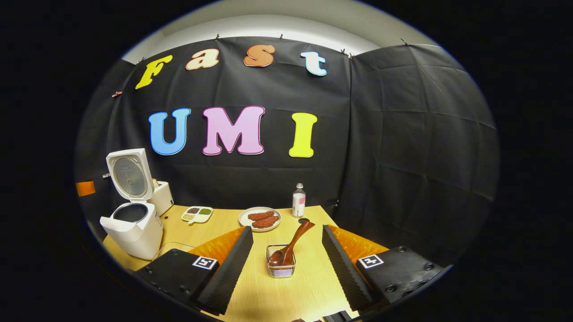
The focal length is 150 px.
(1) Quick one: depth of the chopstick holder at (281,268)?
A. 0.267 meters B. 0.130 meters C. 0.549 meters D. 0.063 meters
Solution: A. 0.267 meters
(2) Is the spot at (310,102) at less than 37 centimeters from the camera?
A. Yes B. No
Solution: B. No
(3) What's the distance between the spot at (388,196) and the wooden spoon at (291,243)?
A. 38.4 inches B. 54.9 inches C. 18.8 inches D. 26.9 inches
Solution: D. 26.9 inches
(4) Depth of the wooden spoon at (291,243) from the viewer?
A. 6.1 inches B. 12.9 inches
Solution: B. 12.9 inches
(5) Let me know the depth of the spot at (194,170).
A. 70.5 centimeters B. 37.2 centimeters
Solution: A. 70.5 centimeters
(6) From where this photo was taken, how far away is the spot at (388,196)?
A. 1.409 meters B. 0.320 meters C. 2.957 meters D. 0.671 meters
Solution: D. 0.671 meters
